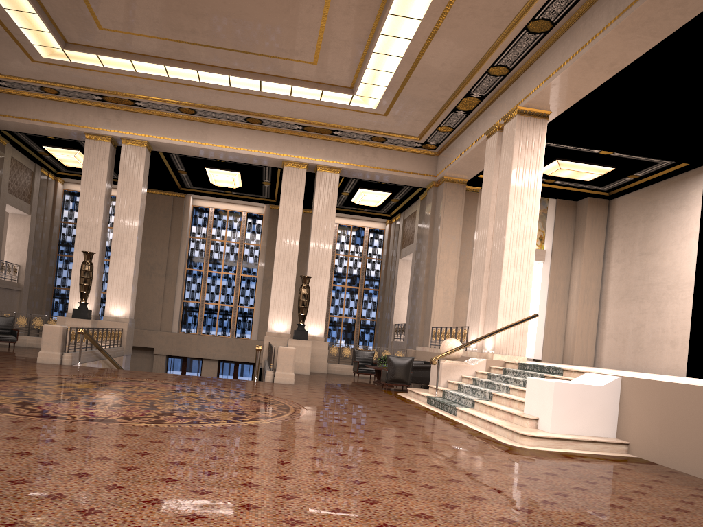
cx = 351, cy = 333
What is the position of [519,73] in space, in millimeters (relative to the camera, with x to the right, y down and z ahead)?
(3621, -5608, 13048)

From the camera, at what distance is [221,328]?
2545cm

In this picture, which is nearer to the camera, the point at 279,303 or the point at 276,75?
the point at 276,75

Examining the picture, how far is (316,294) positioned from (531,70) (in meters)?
8.91

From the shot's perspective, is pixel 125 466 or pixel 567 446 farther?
pixel 567 446

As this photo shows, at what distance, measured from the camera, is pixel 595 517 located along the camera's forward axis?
170 inches

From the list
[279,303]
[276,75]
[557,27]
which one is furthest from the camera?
[279,303]

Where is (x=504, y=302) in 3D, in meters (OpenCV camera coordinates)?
(3.23, -0.65, 12.80)

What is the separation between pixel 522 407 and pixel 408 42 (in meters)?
8.02

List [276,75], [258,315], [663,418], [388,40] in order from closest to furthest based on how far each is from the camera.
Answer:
[663,418]
[388,40]
[276,75]
[258,315]

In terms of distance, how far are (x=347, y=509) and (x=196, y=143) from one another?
53.2 feet

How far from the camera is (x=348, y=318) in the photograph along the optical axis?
86.1ft

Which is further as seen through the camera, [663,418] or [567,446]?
[567,446]

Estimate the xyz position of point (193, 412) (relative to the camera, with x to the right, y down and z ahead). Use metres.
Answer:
(-2.01, 1.01, 7.68)

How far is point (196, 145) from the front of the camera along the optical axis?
58.9 ft

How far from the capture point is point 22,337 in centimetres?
1729

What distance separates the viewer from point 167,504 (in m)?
3.65

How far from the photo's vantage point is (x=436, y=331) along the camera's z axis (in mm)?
17764

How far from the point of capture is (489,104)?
14813 millimetres

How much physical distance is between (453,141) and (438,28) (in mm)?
5883

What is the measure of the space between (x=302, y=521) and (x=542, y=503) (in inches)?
79.6

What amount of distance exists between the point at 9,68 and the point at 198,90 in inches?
195

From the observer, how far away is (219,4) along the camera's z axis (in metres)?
11.9
